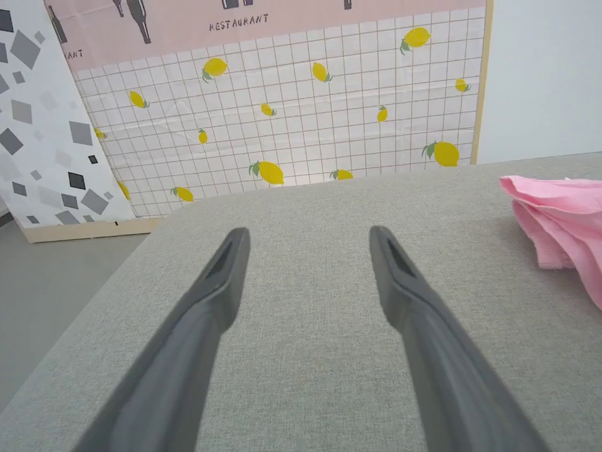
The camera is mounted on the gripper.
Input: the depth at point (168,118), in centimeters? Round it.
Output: 99 cm, roughly.
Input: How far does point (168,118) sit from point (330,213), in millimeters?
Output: It comes to 814 mm.
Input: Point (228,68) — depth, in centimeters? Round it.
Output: The depth is 90 cm.
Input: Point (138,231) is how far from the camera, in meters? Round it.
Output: 1.24 m or so.
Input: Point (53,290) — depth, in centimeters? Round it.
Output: Approximately 103 cm.
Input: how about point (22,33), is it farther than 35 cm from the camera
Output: yes
